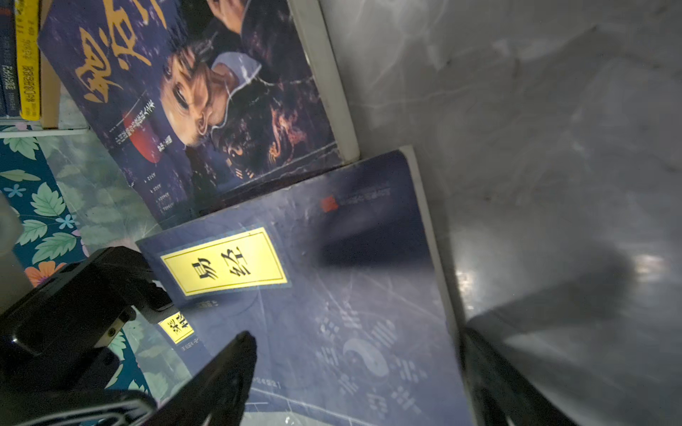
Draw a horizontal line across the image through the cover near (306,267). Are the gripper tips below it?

Yes.

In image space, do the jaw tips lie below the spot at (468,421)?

No.

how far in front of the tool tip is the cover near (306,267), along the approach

Approximately 1.5 centimeters.

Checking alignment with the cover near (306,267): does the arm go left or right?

left

